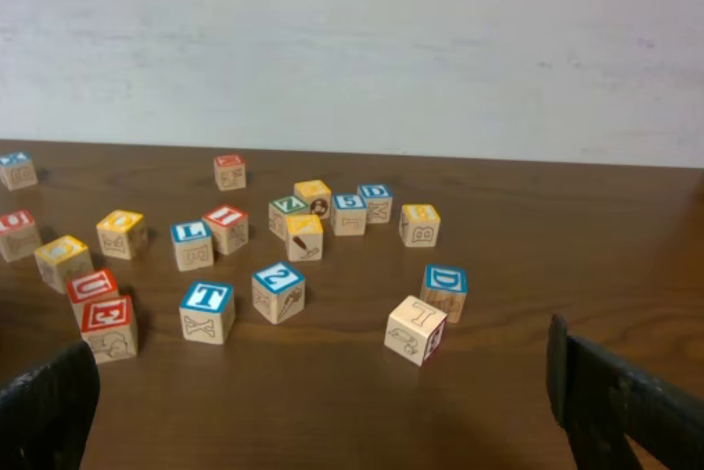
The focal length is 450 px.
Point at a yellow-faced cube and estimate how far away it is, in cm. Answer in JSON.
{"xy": [121, 228], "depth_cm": 38.5}
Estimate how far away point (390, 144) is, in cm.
62.3
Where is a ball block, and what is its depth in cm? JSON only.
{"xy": [207, 311], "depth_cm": 30.3}
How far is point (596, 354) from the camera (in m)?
0.08
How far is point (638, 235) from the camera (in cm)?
47.8
